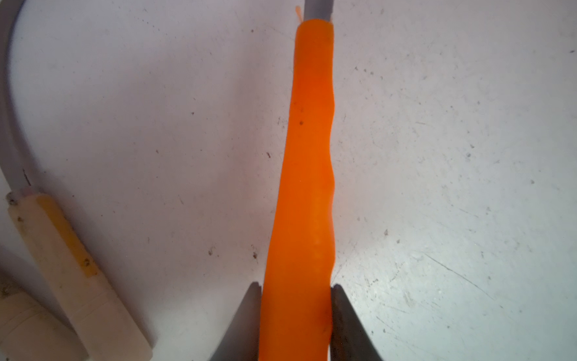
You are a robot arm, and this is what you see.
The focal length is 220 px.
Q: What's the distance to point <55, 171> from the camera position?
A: Somewhere near 0.159 m.
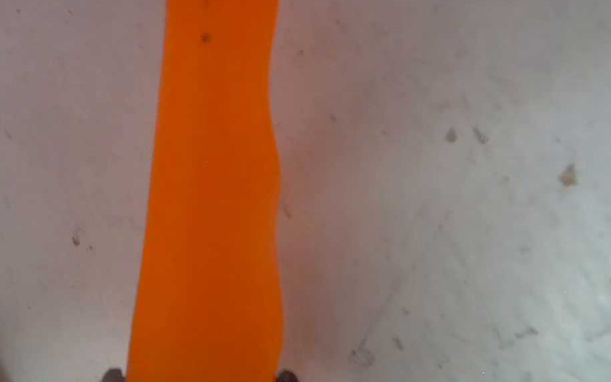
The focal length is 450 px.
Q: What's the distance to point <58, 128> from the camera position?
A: Somewhere near 0.116 m.
